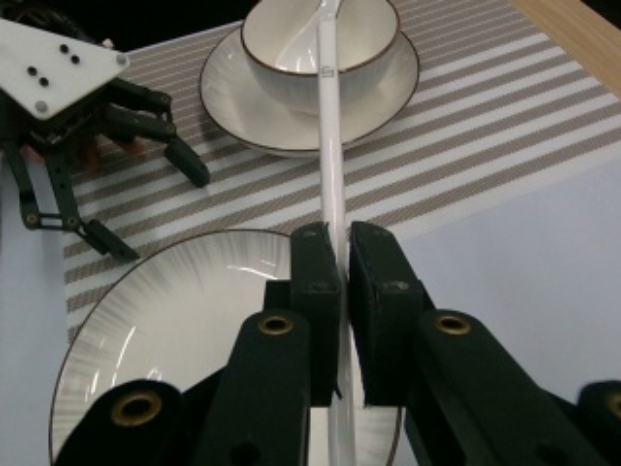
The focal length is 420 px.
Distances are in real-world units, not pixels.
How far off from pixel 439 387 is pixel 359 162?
0.28m

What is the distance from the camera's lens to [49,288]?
0.30 m

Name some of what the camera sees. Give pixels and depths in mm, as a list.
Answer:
- plate (156,321): 259 mm
- white chopstick (330,146): 124 mm

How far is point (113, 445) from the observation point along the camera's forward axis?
0.05 meters

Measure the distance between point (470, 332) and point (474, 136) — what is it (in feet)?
0.99

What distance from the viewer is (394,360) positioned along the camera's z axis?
0.08 metres

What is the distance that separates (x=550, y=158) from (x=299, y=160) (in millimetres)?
190

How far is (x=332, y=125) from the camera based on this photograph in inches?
5.05

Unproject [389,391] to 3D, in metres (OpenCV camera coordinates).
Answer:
(0.015, 0.030, 0.079)

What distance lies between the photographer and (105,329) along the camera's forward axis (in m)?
0.24

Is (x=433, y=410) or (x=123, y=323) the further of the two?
(x=123, y=323)

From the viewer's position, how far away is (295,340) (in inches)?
2.65

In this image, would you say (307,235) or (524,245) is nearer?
(307,235)

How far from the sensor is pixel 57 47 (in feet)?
0.72

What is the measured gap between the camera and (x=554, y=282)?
27.0 centimetres

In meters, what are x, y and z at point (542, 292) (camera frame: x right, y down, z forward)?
(0.146, 0.037, 0.267)

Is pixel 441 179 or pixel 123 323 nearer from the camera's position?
pixel 123 323

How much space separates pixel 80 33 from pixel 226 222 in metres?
0.15
